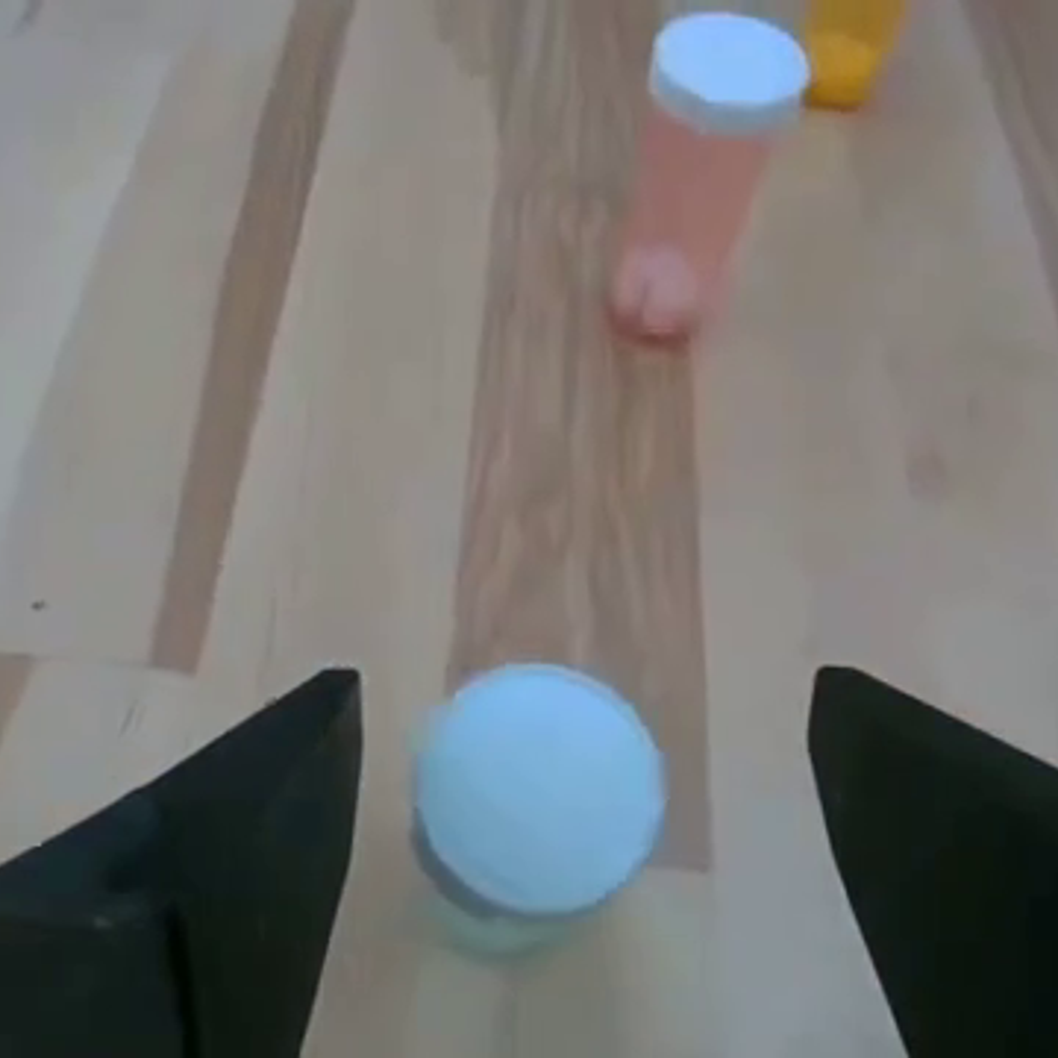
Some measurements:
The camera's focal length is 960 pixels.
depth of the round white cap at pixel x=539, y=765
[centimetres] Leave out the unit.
9.8

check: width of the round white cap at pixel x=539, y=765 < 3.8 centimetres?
Yes.

